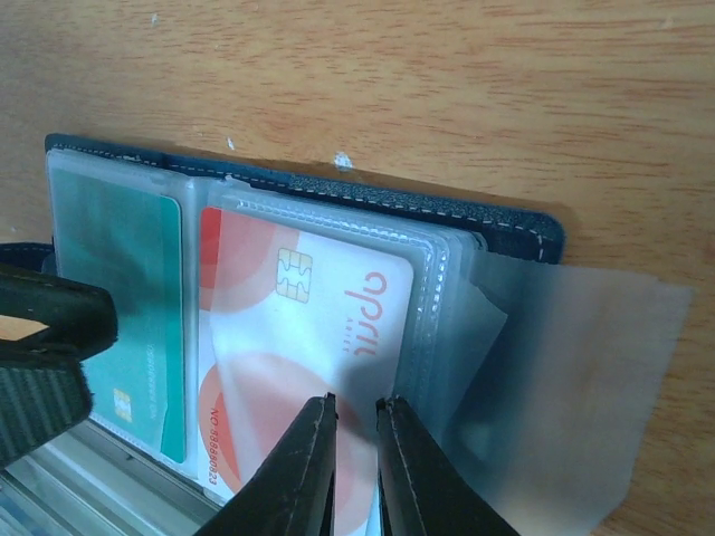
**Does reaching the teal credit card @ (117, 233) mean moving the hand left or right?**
left

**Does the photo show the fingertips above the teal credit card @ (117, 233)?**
no

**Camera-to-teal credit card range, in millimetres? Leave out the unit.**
125

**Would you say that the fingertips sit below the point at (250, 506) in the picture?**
no

